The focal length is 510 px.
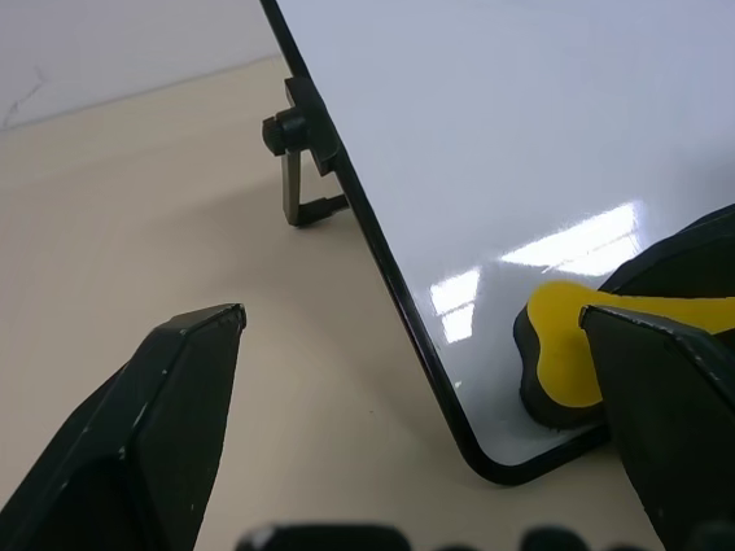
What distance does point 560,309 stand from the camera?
12.8cm

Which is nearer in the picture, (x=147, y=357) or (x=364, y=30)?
(x=147, y=357)

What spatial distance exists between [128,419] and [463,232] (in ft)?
0.33

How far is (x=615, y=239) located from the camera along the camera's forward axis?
5.68 inches

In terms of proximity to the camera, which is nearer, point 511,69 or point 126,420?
point 126,420

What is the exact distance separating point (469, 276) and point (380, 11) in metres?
0.09

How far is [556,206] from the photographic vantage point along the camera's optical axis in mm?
146

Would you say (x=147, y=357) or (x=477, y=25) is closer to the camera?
(x=147, y=357)

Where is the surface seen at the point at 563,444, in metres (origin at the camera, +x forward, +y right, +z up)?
(0.128, 0.050, -0.043)

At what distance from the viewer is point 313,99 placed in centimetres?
14.7

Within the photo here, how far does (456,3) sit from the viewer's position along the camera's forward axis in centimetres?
16.5

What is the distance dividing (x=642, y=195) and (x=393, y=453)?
11.0cm

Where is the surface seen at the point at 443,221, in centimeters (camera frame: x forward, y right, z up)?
(14.1, 2.1, 1.5)

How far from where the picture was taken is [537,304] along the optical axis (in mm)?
129

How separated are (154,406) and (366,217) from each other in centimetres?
8.7

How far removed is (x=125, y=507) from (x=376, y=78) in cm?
13.2

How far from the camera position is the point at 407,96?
153mm

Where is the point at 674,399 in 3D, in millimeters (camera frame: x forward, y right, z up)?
(74, 45, -18)

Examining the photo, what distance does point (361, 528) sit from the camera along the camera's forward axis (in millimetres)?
51

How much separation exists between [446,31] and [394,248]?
7.7 centimetres

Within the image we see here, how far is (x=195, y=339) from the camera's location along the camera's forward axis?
3.03 inches
